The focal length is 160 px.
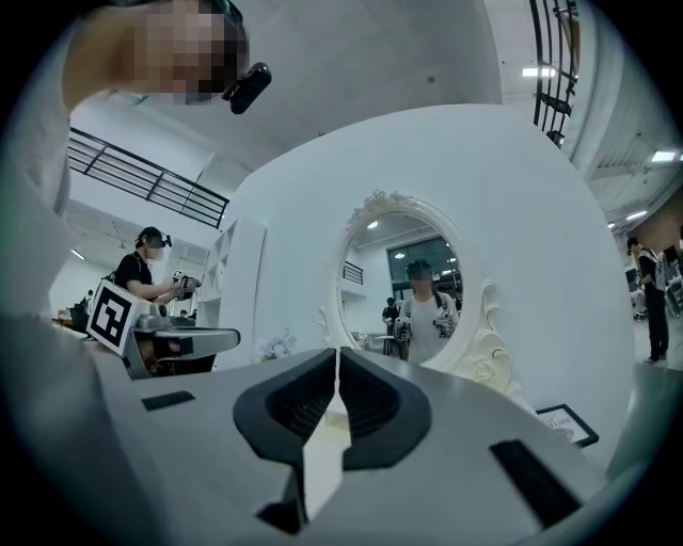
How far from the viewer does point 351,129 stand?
0.999 metres

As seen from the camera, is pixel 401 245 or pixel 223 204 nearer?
pixel 401 245

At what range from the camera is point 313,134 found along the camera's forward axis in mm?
3550

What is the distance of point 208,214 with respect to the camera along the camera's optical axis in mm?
2833

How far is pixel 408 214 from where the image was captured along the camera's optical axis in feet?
1.846

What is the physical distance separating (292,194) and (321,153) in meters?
0.412

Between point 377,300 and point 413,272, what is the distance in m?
0.166

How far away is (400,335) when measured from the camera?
496mm

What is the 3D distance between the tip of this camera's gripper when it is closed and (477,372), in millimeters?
456

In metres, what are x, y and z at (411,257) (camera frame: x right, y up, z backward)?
(0.244, 0.041, -0.549)

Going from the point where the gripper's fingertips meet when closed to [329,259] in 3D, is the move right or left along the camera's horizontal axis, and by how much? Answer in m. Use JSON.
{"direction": "left", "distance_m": 0.054}

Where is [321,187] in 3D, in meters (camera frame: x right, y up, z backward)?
(-0.134, 0.516, -0.948)

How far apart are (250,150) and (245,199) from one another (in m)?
2.754

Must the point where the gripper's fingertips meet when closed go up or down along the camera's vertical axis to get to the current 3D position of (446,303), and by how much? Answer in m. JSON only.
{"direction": "down", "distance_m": 0.050}

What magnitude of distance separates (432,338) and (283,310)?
0.726m

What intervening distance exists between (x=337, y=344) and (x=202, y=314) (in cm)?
158.8

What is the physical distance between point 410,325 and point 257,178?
2.725 metres

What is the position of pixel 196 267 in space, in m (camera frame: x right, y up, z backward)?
(-3.425, 0.044, -3.024)

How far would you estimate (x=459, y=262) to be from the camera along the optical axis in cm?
41.9

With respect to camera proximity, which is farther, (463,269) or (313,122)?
(313,122)

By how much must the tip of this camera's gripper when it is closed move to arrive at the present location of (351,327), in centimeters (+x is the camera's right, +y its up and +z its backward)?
(4.1, -17.8, -50.2)

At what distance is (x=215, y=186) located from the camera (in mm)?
3161

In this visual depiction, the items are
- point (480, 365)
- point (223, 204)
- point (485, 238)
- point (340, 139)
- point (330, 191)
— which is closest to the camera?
point (480, 365)

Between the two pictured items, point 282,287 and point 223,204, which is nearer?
point 282,287

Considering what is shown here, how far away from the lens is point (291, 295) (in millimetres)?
828

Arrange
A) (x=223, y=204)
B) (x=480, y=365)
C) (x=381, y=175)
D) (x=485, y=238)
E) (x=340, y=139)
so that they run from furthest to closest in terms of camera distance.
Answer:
(x=223, y=204) > (x=340, y=139) > (x=381, y=175) > (x=485, y=238) > (x=480, y=365)

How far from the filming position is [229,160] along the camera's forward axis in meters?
3.384
